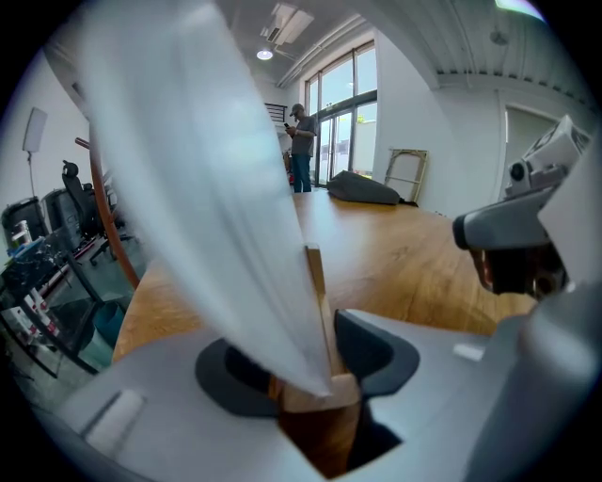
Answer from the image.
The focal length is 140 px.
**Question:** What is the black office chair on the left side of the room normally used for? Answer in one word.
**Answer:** Sitting

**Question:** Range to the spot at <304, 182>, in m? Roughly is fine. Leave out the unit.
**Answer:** 2.2

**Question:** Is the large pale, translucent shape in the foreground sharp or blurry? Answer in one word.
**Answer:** Blurry

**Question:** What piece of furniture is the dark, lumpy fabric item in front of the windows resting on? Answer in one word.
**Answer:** Table

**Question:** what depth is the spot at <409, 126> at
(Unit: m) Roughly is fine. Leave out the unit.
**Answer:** 1.8

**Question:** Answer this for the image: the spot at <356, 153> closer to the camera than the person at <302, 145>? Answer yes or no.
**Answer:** no

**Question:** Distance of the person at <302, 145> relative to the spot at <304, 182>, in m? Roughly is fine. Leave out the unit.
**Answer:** 0.6

